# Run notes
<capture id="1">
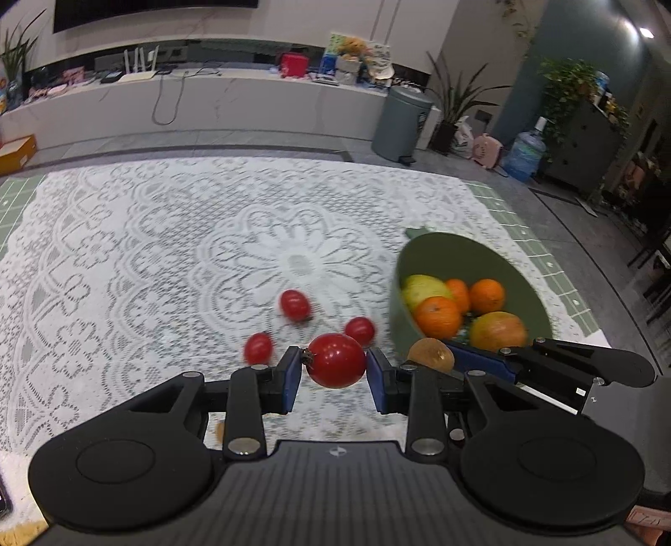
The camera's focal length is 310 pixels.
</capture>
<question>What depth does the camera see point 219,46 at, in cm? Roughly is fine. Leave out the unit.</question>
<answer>132</answer>
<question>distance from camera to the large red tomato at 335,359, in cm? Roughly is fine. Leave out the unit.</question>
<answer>14</answer>
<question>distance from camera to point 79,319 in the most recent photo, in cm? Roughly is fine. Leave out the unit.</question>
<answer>25</answer>
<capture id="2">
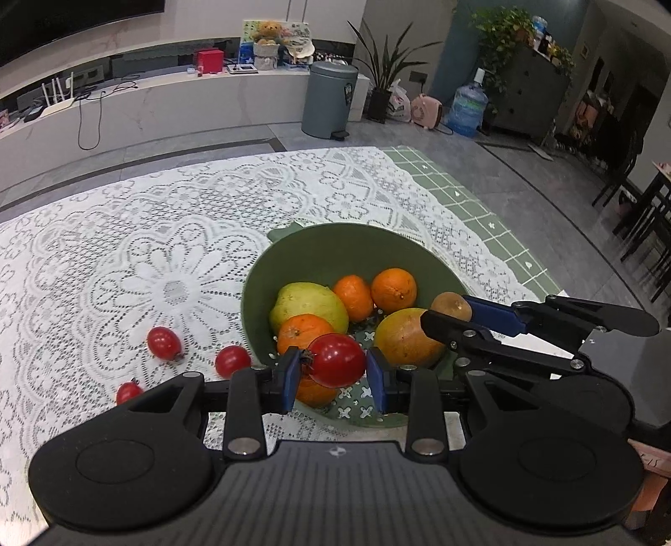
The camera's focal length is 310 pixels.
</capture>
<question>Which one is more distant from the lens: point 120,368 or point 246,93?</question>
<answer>point 246,93</answer>
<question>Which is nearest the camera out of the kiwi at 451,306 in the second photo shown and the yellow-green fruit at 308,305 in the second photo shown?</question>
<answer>kiwi</answer>
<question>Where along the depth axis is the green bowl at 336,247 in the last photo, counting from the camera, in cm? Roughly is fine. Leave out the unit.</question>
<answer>31</answer>
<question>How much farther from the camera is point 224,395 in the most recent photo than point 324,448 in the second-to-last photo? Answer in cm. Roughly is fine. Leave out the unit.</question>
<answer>3</answer>
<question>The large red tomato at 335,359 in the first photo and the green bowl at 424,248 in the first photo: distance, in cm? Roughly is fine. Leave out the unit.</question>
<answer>23</answer>
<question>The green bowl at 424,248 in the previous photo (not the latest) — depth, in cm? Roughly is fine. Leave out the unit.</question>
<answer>34</answer>
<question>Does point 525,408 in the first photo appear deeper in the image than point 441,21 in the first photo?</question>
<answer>no</answer>
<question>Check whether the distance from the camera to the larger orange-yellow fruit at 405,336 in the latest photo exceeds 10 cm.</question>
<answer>yes</answer>
